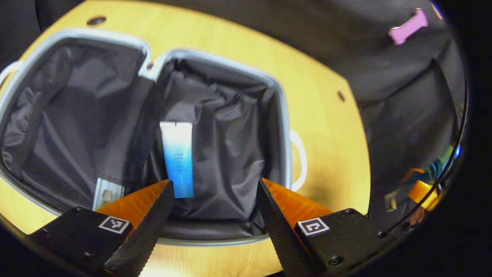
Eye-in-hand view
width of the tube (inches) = 1.5
